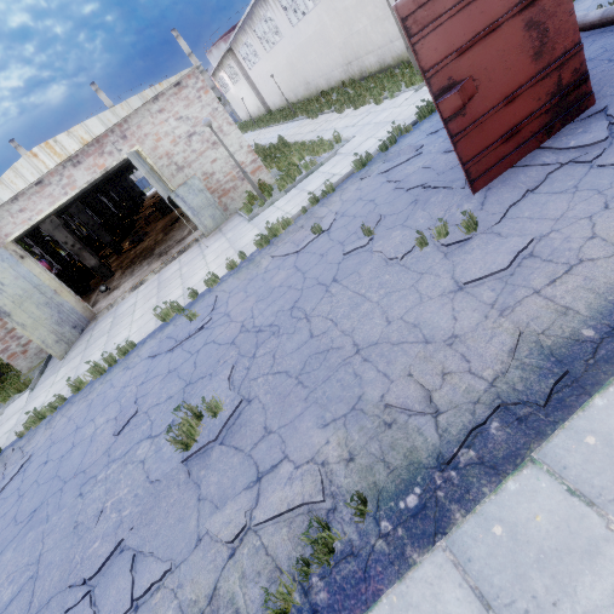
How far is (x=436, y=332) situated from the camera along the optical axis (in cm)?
471

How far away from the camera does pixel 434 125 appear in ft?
32.7

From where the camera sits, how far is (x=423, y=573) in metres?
3.05

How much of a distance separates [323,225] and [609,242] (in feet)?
20.1

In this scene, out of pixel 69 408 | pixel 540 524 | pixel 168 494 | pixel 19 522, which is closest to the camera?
pixel 540 524

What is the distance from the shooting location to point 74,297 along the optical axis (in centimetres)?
1553

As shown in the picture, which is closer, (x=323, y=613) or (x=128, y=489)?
(x=323, y=613)

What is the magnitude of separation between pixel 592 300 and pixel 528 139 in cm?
376

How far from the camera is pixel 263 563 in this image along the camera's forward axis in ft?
12.9

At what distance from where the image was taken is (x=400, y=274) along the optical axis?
6047 mm

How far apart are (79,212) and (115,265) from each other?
4700 millimetres

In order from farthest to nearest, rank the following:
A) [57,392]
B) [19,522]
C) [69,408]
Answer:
[57,392] → [69,408] → [19,522]

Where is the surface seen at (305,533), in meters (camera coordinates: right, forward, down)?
(0.00, 3.47, 1.93)

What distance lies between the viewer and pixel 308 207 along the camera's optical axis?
10969mm

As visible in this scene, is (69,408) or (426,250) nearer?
(426,250)

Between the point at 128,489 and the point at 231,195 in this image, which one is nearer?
the point at 128,489

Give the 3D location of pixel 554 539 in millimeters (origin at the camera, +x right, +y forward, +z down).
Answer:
(1718, 2702, 1601)

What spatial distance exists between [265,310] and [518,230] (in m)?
4.75

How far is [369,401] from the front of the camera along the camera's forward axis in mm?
4565

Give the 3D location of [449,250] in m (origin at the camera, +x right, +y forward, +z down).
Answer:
(2.18, 5.74, -0.88)

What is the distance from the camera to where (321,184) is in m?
12.0

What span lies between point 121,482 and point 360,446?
14.0 feet

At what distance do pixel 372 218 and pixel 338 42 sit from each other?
68.7 feet
